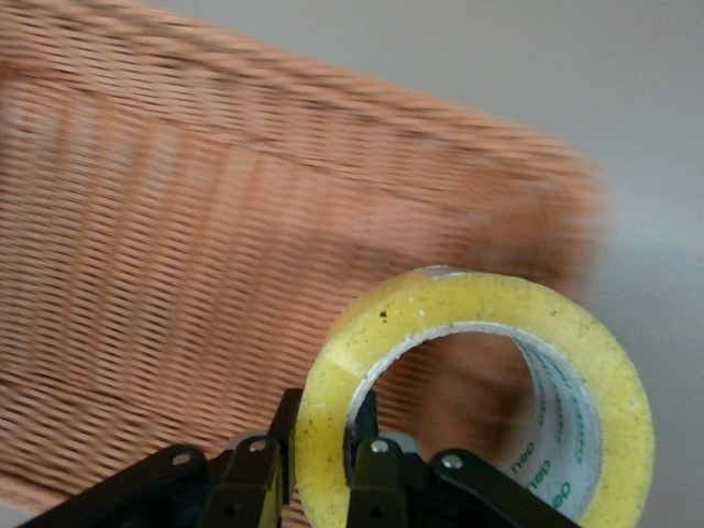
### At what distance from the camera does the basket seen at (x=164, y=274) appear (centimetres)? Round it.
25 cm

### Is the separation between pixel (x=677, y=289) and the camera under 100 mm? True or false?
false

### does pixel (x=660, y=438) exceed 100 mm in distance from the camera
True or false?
true

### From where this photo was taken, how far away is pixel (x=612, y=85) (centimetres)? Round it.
22 cm

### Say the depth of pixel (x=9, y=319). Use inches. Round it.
10 in

